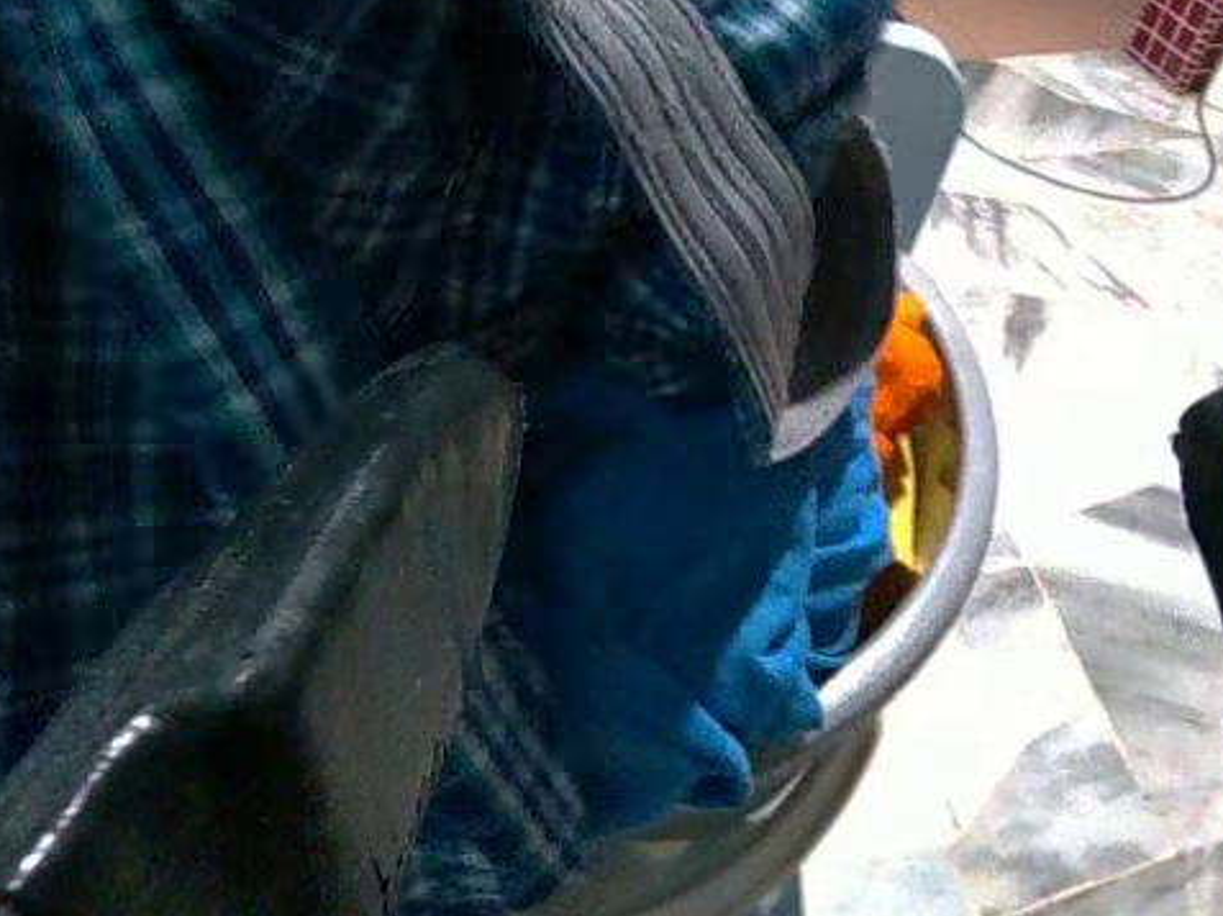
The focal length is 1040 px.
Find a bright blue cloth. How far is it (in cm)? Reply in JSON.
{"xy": [685, 581], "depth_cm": 24.6}
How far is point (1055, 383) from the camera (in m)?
1.28
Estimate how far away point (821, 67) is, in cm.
17.5
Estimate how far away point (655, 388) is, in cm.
22.3
